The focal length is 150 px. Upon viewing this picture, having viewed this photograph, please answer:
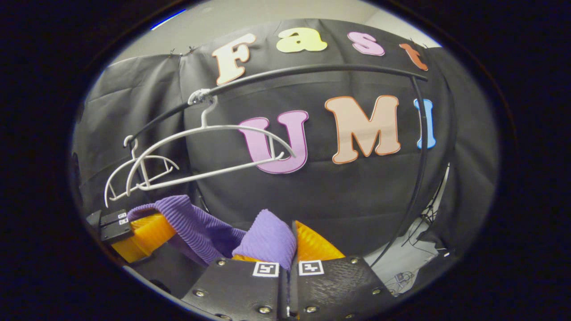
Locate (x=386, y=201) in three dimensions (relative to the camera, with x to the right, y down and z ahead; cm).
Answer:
(51.6, 21.7, 58.2)

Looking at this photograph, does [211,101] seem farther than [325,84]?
No

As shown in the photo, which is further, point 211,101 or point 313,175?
point 313,175

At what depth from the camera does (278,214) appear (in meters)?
0.690

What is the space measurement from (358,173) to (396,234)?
1.144ft

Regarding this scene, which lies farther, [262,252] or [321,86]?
[321,86]

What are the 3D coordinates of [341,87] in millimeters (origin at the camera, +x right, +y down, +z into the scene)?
(225, -354, 471)

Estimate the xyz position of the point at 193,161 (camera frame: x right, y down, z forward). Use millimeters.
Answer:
(-484, -18, 628)

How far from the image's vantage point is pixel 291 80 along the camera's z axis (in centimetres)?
50.3

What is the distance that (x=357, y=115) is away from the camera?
0.483m

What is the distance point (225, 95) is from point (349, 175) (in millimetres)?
716

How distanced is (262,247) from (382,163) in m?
0.649

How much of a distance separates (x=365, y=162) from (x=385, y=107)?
296mm

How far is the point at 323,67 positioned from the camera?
0.203m

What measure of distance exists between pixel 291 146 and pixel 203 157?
0.441m

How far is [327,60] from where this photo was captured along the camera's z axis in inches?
17.78

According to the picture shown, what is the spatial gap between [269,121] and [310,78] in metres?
0.278

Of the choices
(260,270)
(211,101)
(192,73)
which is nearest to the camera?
(260,270)

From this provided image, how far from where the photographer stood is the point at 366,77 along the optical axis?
1.425 ft

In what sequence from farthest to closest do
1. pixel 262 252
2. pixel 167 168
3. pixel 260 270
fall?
pixel 167 168 → pixel 262 252 → pixel 260 270

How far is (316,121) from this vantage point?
539mm

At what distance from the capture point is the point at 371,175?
0.569 meters

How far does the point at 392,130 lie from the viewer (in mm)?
485
